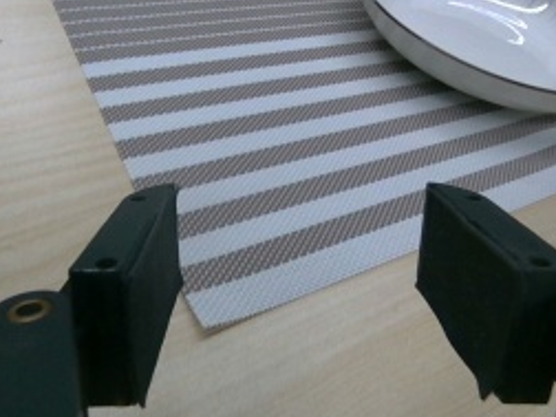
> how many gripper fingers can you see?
there are two gripper fingers.
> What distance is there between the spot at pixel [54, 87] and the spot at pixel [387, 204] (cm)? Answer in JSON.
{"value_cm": 16.2}
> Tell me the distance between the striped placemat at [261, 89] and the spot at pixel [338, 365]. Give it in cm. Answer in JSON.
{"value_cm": 14.6}
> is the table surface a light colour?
yes, it is
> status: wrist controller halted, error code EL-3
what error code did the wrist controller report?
the wrist controller reported error code EL-3.
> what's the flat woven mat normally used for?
protecting the table under dishes
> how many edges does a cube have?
a cube has twelve edges.
